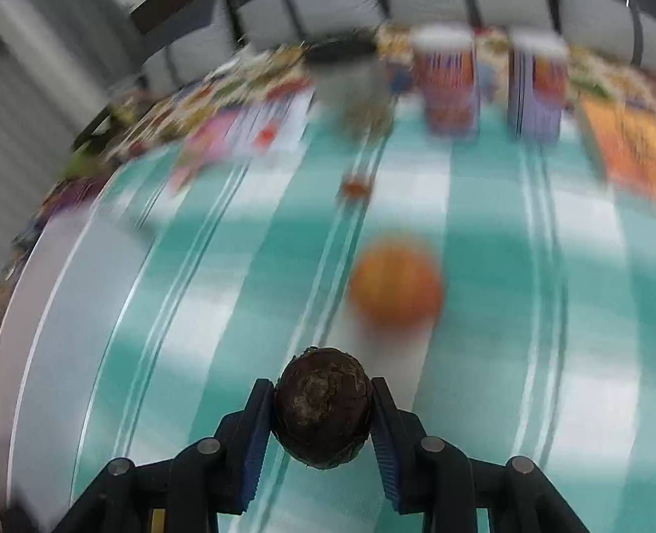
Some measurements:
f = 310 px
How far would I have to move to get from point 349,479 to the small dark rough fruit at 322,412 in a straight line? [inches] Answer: 4.4 in
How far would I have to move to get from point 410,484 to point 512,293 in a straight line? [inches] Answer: 7.1 in
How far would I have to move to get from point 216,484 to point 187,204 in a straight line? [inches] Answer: 15.7 in
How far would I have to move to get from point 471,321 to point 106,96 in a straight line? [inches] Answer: 80.4 in
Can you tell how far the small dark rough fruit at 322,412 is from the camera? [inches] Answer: 3.7 in
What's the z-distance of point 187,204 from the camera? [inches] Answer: 15.4 in
